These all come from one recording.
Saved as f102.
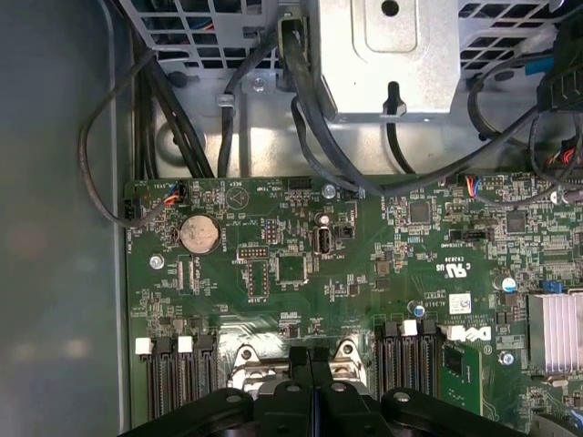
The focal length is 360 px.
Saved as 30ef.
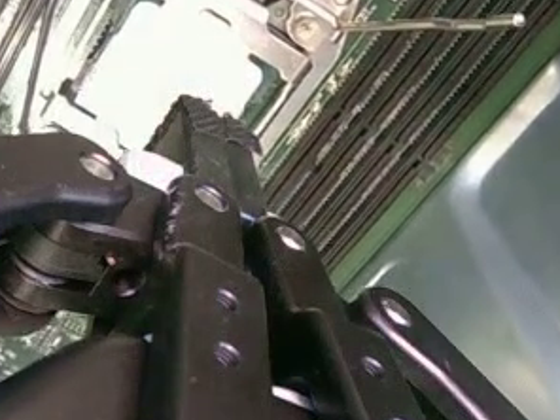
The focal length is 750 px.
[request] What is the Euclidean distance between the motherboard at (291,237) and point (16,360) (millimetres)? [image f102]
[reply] It's about 129mm.
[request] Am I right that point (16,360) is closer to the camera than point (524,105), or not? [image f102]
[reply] yes
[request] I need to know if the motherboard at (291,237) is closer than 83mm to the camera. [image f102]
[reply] no
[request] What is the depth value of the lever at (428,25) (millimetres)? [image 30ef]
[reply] 219mm.
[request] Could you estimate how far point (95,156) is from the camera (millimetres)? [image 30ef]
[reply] Close to 113mm.
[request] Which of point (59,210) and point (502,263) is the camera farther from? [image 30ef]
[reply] The farther one is point (502,263).
